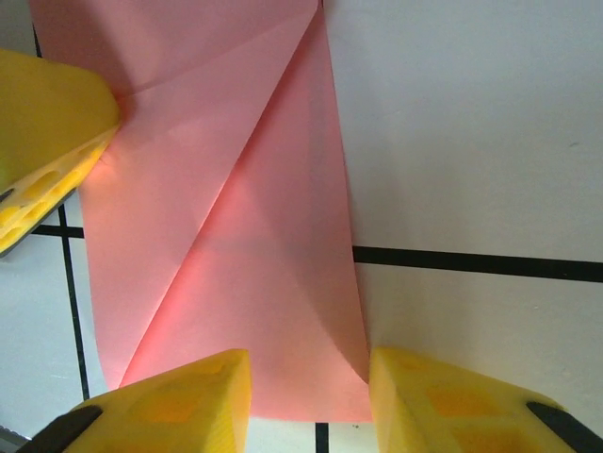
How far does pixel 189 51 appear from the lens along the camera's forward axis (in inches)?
3.94

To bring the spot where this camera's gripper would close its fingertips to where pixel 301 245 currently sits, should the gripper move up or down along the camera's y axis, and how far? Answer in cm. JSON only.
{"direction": "up", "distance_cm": 3.0}

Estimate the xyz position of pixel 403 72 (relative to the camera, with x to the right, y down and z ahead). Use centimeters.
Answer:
(2.2, -3.4, 7.9)

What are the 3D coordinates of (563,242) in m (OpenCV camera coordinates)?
(0.052, 0.002, 0.072)

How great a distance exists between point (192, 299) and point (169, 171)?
0.04m

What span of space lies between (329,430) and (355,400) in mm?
13

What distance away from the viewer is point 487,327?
0.265ft

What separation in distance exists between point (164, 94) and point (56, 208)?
62mm

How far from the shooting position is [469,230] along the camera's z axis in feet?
0.26

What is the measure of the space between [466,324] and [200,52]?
0.10 meters

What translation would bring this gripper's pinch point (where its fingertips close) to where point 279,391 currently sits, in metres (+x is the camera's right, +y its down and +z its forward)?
(-0.008, 0.012, 0.014)

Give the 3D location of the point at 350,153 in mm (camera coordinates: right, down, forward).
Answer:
(11, -18, 87)

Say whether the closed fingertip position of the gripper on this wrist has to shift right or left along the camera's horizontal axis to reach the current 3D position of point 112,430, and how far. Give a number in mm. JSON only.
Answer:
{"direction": "left", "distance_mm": 32}

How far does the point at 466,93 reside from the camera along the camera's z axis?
2.95 inches

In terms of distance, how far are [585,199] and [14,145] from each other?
0.384 ft

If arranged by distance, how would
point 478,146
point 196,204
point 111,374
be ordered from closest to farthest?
point 478,146 < point 196,204 < point 111,374

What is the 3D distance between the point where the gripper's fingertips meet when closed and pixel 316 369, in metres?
0.008

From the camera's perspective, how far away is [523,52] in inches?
2.75

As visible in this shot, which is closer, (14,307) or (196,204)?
(196,204)

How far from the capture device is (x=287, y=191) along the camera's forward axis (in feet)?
0.31

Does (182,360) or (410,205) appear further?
(182,360)

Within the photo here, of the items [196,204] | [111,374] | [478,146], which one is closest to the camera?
[478,146]

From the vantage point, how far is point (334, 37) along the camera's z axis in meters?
0.08

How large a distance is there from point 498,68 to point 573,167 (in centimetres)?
2.4

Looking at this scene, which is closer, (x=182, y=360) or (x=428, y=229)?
(x=428, y=229)

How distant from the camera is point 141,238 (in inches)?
4.69

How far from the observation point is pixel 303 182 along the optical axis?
3.65 inches
